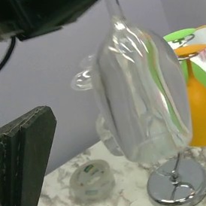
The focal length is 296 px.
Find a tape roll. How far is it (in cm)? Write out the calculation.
Location: (91, 179)
Edges: (70, 188), (112, 175)
Size in pixels = √((112 − 70)² + (188 − 175)²) = 44 px
Physical size ≈ 10.9 cm
Depth = focal length × physical size ÷ size in pixels = 296 × 10.9 ÷ 44 = 73.3 cm
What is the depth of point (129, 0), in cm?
100.7
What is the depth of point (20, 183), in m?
0.107
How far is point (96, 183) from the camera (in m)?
0.730
